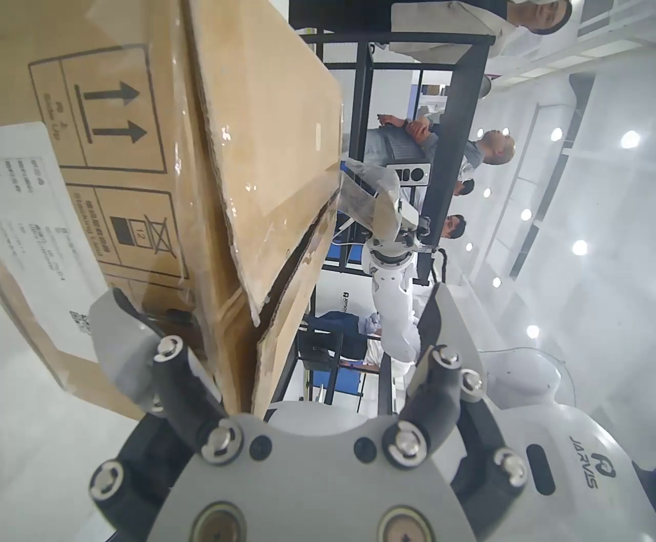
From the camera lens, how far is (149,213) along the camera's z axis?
0.273 ft

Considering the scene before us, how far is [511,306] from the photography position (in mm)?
5001

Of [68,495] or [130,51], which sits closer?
[130,51]

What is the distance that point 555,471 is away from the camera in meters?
0.288

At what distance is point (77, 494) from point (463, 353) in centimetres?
35.1

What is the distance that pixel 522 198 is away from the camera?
199.77 inches

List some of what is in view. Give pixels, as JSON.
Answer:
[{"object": "tape", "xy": [319, 137]}]

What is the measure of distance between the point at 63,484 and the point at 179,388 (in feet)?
0.890

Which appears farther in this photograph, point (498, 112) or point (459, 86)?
point (498, 112)

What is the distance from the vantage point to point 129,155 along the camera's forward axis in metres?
0.076

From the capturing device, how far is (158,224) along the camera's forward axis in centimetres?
8.5

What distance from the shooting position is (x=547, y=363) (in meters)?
0.489

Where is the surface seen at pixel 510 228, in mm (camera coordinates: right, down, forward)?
(4403, -1047, 5326)

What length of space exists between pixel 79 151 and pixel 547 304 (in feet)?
19.915

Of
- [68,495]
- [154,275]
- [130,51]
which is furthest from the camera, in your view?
[68,495]

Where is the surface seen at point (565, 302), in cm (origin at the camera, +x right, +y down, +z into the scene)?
(430.7, 45.5, 394.7)

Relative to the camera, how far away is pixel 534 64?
4113 millimetres

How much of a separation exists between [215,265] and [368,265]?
1.302ft
